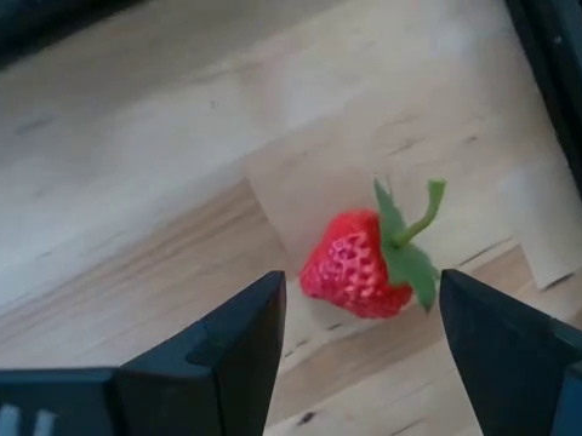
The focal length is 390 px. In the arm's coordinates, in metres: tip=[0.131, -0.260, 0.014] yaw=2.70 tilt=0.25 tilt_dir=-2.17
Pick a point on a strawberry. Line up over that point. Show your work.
Strawberry: at (365, 270)
Spot straight below the gripper: (364, 284)
Error right in the image ~ 0.000 m
Error up in the image ~ 0.004 m
Image right, in the arm's axes = (cos(yaw), sin(yaw)) = (cos(2.70), sin(2.70)) = (-0.904, 0.427)
Image up, in the arm's axes = (-sin(yaw), cos(yaw)) = (-0.427, -0.904)
Move = error right * image right + error up * image up = 0.000 * (-0.904, 0.427) + 0.004 * (-0.427, -0.904) = (-0.002, -0.004) m
New position = tip + move = (0.131, -0.260) + (-0.002, -0.004) = (0.129, -0.264) m
Distance to move = sqrt((-0.002)**2 + (-0.004)**2) = 0.004 m
Lined up already (within 0.02 m)? 0.004 < 0.02, so yes
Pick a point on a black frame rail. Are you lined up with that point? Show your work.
Black frame rail: at (575, 32)
Spot straight below the gripper: (364, 284)
Error right in the image ~ 0.062 m
Error up in the image ~ 0.074 m
Image right, in the arm's axes = (cos(yaw), sin(yaw)) = (cos(2.70), sin(2.70)) = (-0.904, 0.427)
Image up, in the arm's axes = (-sin(yaw), cos(yaw)) = (-0.427, -0.904)
Move = error right * image right + error up * image up = 0.062 * (-0.904, 0.427) + 0.074 * (-0.427, -0.904) = (-0.088, -0.040) m
New position = tip + move = (0.131, -0.260) + (-0.088, -0.040) = (0.043, -0.300) m
Distance to move = sqrt((-0.088)**2 + (-0.040)**2) = 0.097 m
Lined up (within 0.02 m)? 0.097 >= 0.02, so no
